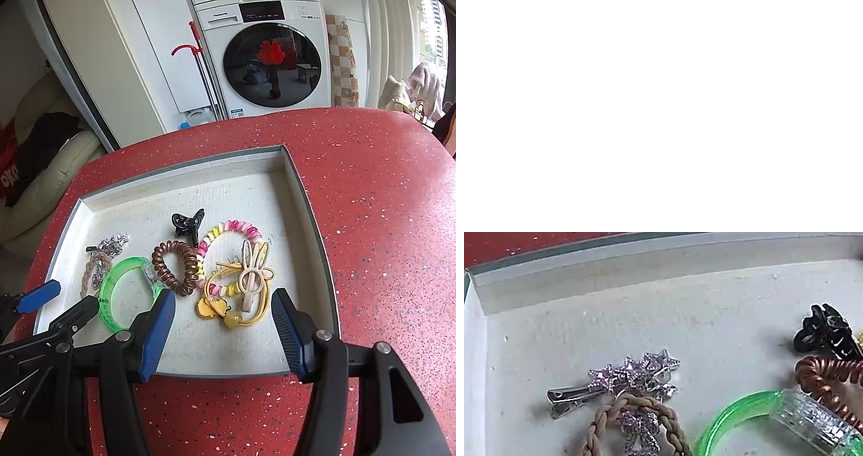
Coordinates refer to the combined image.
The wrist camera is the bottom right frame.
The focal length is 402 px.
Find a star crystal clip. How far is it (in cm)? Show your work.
Location: (625, 377)
Opposite edges: (547, 397), (672, 373)
Apparent size = √((672 - 547)² + (397 - 373)²) = 127 px
Physical size ≈ 5.9 cm
Distance = focal length × physical size / apparent size = 402 × 5.9 / 127 = 18.7 cm
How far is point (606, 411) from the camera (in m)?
0.166
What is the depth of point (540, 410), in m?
0.183
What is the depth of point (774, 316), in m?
0.214
